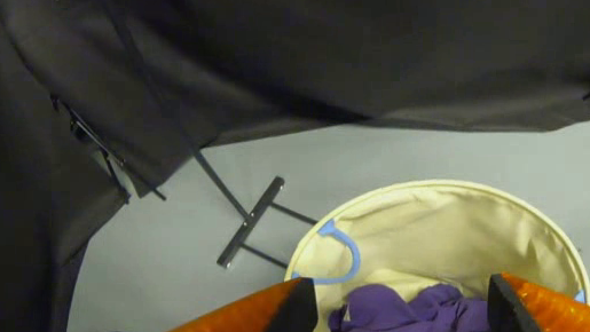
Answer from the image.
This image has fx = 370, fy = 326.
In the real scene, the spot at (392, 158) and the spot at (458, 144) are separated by 6.8 in, point to point.
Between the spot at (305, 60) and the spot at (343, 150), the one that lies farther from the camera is the spot at (343, 150).
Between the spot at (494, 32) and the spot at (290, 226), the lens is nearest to the spot at (494, 32).
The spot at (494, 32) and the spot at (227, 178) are 30.5 in apart.
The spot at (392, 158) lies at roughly 34.4 in from the camera.
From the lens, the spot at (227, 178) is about 38.9 in away.
